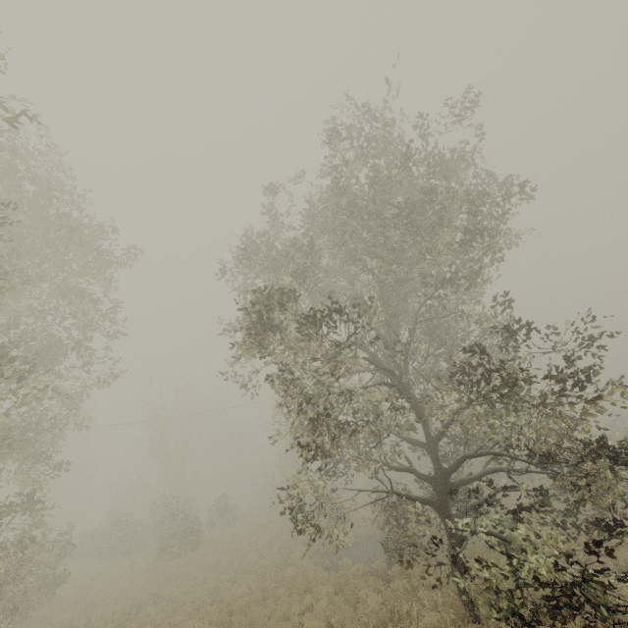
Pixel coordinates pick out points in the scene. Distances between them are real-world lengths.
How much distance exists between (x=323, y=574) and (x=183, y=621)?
5.69 m

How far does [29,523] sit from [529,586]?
15.2 meters

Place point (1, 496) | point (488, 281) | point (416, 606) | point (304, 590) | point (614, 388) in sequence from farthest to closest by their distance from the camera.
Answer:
point (1, 496), point (304, 590), point (416, 606), point (488, 281), point (614, 388)

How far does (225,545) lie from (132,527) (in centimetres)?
949

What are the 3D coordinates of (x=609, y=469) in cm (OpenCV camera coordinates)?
(598, 314, 635)

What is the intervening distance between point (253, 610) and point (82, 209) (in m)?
16.3

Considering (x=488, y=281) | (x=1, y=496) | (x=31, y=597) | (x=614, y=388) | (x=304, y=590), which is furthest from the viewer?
(x=1, y=496)

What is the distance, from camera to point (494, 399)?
6703 mm

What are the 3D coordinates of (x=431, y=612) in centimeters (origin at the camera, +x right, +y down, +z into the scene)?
(322, 819, 861)

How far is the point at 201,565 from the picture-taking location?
699 inches

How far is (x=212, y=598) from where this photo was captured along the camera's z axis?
13.1 metres

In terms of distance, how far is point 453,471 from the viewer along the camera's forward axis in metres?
9.34

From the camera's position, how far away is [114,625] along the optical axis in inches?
476

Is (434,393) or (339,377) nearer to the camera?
(339,377)

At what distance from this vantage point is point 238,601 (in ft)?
38.7

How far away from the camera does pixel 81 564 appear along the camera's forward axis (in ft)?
78.3

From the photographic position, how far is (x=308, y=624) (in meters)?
9.43

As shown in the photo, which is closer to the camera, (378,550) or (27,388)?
(27,388)

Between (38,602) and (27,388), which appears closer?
(27,388)

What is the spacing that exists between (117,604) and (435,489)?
578 inches

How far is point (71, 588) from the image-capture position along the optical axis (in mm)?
17391

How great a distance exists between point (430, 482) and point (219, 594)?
11330 mm
